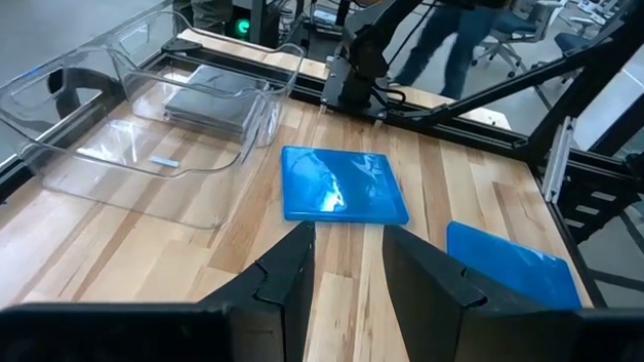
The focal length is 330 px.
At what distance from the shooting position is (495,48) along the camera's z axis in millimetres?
3759

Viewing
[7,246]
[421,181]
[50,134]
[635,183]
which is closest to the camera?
[7,246]

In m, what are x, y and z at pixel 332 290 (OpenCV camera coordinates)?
(0.012, 0.127, 0.383)

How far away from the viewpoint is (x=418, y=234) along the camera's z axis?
18.48 inches

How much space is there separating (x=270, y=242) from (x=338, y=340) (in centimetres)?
14.0

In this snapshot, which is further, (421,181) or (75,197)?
(421,181)

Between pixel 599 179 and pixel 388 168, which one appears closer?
pixel 388 168

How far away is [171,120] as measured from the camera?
1.740 ft

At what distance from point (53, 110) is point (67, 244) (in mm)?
195

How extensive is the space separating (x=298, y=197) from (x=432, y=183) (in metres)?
0.238

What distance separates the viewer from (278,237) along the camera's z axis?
1.381ft

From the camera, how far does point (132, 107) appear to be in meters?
0.535

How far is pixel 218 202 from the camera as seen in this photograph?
397 millimetres

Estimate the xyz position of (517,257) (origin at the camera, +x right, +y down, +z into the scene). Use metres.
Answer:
(0.281, 0.111, 0.470)

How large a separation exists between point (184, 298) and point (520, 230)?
0.491m

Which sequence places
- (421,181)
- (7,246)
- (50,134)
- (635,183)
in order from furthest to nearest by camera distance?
(635,183)
(421,181)
(50,134)
(7,246)

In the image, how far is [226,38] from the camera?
769 mm

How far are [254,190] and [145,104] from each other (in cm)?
25.2

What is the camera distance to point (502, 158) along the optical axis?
2.164 feet

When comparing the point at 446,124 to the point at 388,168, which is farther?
the point at 446,124

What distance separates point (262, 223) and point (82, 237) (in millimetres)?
199

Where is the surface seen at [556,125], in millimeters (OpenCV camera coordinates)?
(437, -103, 609)

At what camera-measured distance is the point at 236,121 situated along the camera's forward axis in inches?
20.86
